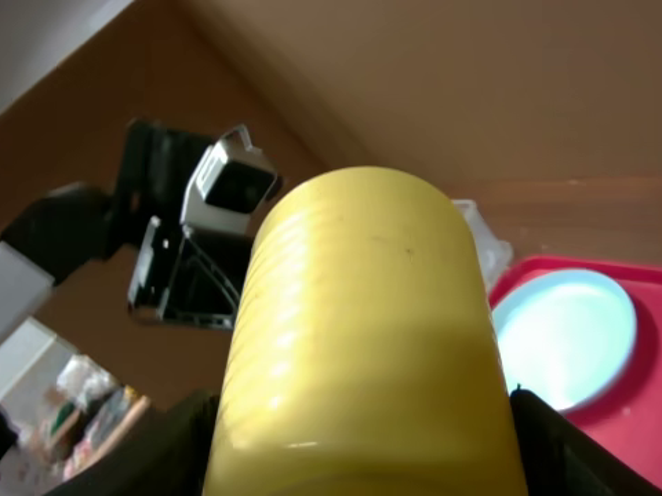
**What distance separates point x=450, y=276 from the camera?
(a) 63mm
(b) 148mm
(c) 96mm**
c

**Report the depth value at point x=113, y=112.
(a) 1852mm
(b) 211mm
(c) 435mm
(d) 898mm**
d

**Point x=65, y=113 from point x=637, y=155, distance?
(a) 948mm
(b) 1864mm**
a

**Report the depth value at point x=65, y=113.
(a) 862mm
(b) 500mm**
a

**Tell me the distance from the camera to point x=637, y=155.
(a) 809mm
(b) 535mm**
b

**Say the depth of point x=302, y=389.
(a) 77mm
(b) 130mm**
a

**Measure point x=450, y=276 to point x=302, y=389, straight line.
(a) 24mm
(b) 41mm
(c) 70mm
(d) 14mm**
b

